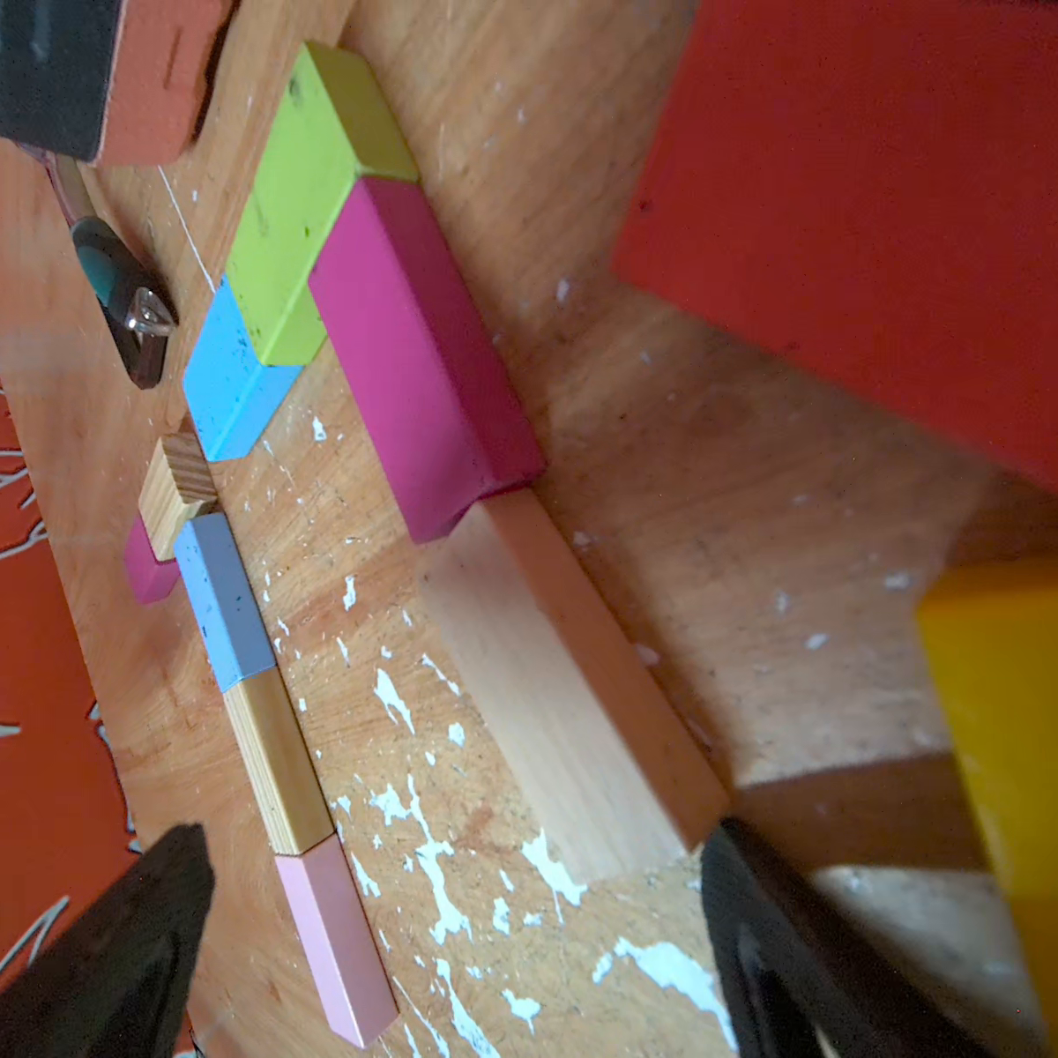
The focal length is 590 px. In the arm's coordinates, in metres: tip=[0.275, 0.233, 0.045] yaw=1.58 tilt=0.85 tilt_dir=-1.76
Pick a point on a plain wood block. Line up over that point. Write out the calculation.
Plain wood block: pixel (547, 696)
Where the gripper would land: (542, 794)
Error right in the image ≈ 0.000 m
Error up in the image ≈ 0.020 m
Image right, in the arm's axes = (cos(yaw), sin(yaw)) = (cos(1.58), sin(1.58)) = (-0.009, 1.000)
Image up, in the arm's axes = (-sin(yaw), cos(yaw)) = (-1.000, -0.009)
Move = error right × image right + error up × image up = 0.000 × (-0.009, 1.000) + 0.020 × (-1.000, -0.009) = (-0.020, 0.000) m
Target = tip + move = (0.275, 0.233) + (-0.020, 0.000) = (0.255, 0.233) m
Distance to move = √((-0.020)² + 0.000²) = 0.02000 m
Lined up already (within 0.02 m)? 0.02000 ≥ 0.02, so no
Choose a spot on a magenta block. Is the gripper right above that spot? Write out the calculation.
Magenta block: pixel (418, 356)
Where the gripper would land: (542, 794)
Error right in the image ≈ -0.032 m
Error up in the image ≈ 0.070 m
Image right, in the arm's axes = (cos(yaw), sin(yaw)) = (cos(1.58), sin(1.58)) = (-0.009, 1.000)
Image up, in the arm's axes = (-sin(yaw), cos(yaw)) = (-1.000, -0.009)
Move = error right × image right + error up × image up = -0.032 × (-0.009, 1.000) + 0.070 × (-1.000, -0.009) = (-0.070, -0.033) m
Target = tip + move = (0.275, 0.233) + (-0.070, -0.033) = (0.205, 0.200) m
Distance to move = √((-0.070)² + (-0.033)²) = 0.077 m
Lined up (within 0.02 m)? 0.077 ≥ 0.02, so no
